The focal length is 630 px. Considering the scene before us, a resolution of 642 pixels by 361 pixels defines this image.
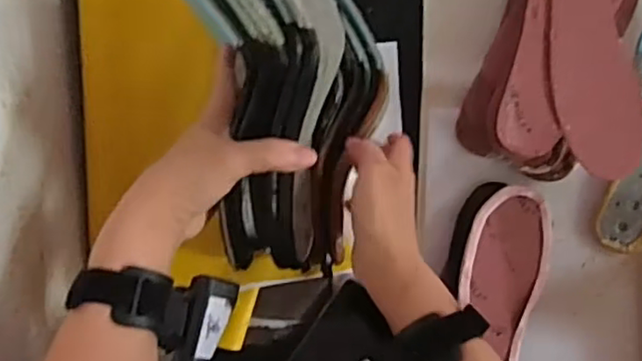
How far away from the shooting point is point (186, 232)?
0.441 m

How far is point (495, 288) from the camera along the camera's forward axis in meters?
0.513

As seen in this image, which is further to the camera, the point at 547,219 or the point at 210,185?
the point at 547,219

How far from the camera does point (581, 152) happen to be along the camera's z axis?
0.490 metres

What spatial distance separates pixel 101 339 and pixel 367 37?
271 mm

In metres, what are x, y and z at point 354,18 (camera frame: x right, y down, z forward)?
(0.029, -0.115, 0.479)

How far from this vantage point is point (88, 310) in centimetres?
37.9

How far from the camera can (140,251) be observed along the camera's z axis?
401mm

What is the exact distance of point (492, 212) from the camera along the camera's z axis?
0.517 m

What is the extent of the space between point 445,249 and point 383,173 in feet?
0.507

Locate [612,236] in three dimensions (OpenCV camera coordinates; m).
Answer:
(0.264, 0.049, 0.530)

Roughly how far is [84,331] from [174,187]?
3.78 inches

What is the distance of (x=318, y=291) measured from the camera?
21.73 inches

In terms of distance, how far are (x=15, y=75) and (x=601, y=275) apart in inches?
19.09

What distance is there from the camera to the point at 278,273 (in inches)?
21.74

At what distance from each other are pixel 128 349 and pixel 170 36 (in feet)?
0.896

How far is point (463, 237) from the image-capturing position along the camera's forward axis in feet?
1.708

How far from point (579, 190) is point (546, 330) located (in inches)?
5.24

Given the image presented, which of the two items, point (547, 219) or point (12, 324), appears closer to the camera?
point (12, 324)

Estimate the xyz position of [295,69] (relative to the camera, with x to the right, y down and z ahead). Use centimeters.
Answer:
(-1.2, -6.5, 40.4)
